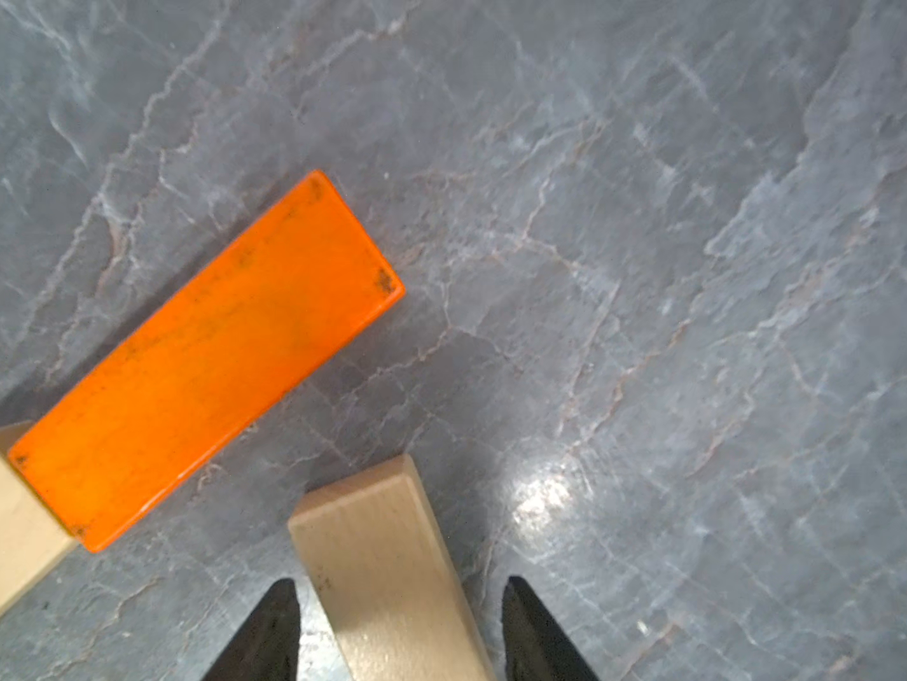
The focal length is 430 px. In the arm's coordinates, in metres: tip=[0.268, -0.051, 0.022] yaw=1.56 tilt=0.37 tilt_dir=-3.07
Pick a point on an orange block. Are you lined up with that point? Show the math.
Orange block: at (299, 284)
Spot straight below the gripper: (405, 609)
Gap right in the image ≈ -0.023 m
Gap up in the image ≈ 0.068 m
Image right, in the arm's axes = (cos(yaw), sin(yaw)) = (cos(1.56), sin(1.56)) = (0.011, 1.000)
Image up, in the arm's axes = (-sin(yaw), cos(yaw)) = (-1.000, 0.011)
Move = gap right * image right + gap up * image up = -0.023 * (0.011, 1.000) + 0.068 * (-1.000, 0.011) = (-0.068, -0.022) m
Goal = tip + move = (0.268, -0.051) + (-0.068, -0.022) = (0.200, -0.073) m
Distance to move = sqrt((-0.068)^2 + (-0.022)^2) = 0.071 m
Lined up (within 0.02 m)? 0.071 >= 0.02, so no
